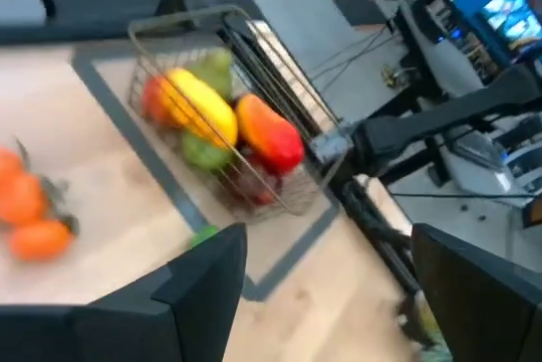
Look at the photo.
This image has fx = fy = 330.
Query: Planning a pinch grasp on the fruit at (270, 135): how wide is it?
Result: Probably around 60 mm.
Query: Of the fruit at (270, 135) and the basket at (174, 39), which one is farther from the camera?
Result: The more distant is the basket.
